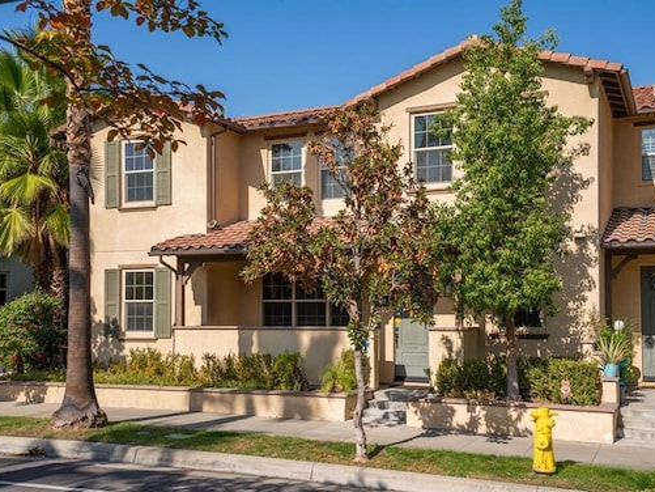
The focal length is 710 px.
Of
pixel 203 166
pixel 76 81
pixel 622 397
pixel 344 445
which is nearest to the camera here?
pixel 76 81

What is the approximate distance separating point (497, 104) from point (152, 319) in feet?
33.0

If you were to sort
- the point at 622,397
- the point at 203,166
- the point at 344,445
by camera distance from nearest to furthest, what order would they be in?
the point at 344,445, the point at 622,397, the point at 203,166

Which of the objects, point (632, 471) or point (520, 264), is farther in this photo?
point (520, 264)

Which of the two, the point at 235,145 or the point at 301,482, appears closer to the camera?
the point at 301,482

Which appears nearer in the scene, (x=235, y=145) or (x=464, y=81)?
(x=464, y=81)

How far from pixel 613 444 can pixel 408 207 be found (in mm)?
5102

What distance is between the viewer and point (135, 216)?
1807 centimetres

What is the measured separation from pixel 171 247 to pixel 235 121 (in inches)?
167

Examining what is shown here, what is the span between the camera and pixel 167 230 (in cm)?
1770

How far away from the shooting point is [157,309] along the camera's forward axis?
17282mm

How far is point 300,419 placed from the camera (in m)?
13.6

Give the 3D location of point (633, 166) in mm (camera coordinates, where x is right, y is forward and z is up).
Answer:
(6881, 15641, 1781)

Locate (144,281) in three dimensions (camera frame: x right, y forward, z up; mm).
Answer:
(-4563, 17913, -897)

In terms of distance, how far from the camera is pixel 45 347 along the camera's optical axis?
17516mm

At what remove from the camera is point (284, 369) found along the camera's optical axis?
14524mm

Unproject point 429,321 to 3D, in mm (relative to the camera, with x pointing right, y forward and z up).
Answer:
(1499, 10349, -1104)

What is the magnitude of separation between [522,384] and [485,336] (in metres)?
1.87

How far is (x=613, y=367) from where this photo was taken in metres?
12.4

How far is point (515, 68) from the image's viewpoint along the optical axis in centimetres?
1221

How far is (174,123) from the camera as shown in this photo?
5.66 metres

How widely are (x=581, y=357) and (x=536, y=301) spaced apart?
2.57 metres

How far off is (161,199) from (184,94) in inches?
502
